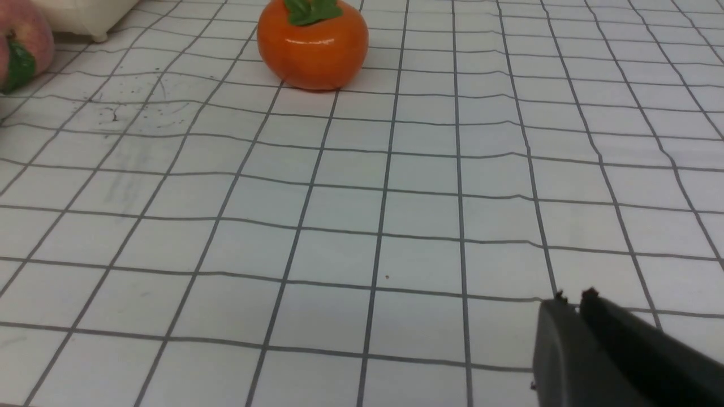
[request] What is the distance between the camera and point (656, 87)? In cm, please. Tell me briefly.
[reply] Roughly 41.9cm.
[request] What is the depth value of point (313, 192)? In cm, please. Tell me briefly.
[reply] I'd say 32.7cm.
[request] distance camera point (263, 376)
In cm, please. Tell me briefly.
[reply] About 23.5cm from the camera.
[request] Length of the straight line joining point (214, 55) and point (656, 87)? In cm, please. Tell me briefly.
[reply] Best guess: 37.4cm.
[request] Would you say point (682, 22) sits under 100cm away from the camera? Return a boolean.
[reply] True
[request] Estimate depth: point (214, 55). In cm, please. Tell me briefly.
[reply] Point (214, 55) sits about 45.7cm away.
